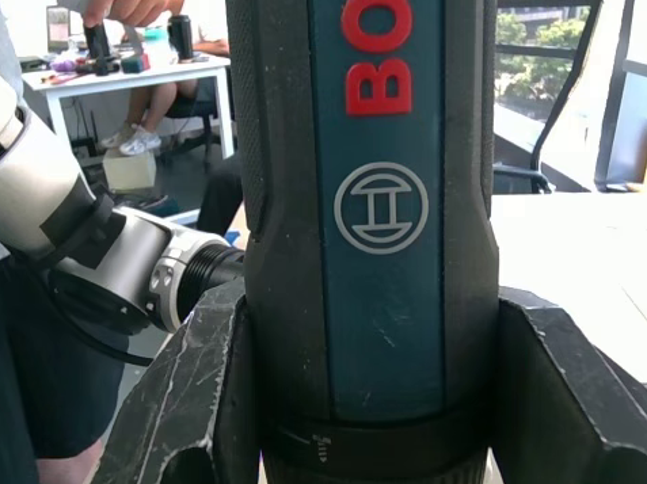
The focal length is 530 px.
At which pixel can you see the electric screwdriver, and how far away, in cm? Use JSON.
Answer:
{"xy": [362, 183], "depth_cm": 6.5}

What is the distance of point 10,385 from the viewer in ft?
2.017

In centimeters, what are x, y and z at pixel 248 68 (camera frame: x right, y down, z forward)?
(-0.9, -2.2, 6.6)

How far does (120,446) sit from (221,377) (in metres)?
0.013

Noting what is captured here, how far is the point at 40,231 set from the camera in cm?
28.3

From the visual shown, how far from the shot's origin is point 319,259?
0.069 m

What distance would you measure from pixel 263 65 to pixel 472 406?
56mm

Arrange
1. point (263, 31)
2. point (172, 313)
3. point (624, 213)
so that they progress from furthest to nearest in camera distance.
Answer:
1. point (624, 213)
2. point (172, 313)
3. point (263, 31)

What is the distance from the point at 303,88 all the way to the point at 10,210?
0.848 feet

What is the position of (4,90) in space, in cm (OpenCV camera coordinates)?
(-15.8, -7.5, 26.1)

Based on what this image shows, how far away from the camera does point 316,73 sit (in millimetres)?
63

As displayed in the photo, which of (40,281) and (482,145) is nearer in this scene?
(482,145)

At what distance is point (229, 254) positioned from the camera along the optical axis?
0.294 metres

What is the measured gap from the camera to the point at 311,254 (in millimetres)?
69

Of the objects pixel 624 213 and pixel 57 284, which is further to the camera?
pixel 624 213

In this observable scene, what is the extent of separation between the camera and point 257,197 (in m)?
0.071

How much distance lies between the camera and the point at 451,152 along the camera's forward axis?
0.066 metres

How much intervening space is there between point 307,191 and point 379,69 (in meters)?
0.017
